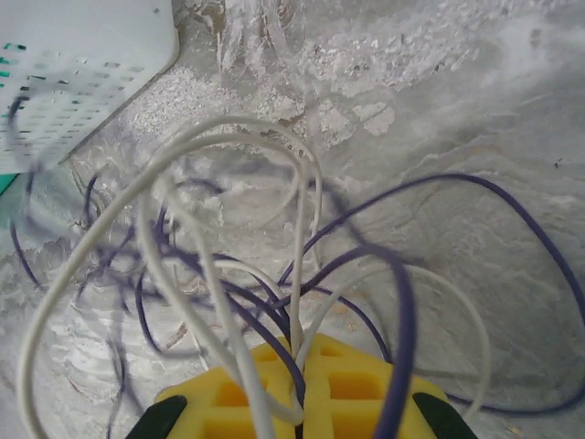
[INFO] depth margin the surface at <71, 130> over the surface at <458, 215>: 5.1 inches
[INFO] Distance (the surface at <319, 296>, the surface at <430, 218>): 2.0 inches
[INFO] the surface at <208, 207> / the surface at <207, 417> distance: 5.2 inches
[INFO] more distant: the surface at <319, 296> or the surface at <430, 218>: the surface at <319, 296>
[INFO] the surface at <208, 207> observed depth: 7.1 inches
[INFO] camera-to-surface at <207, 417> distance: 2.3 inches
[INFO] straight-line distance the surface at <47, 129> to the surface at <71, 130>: 0.6 inches
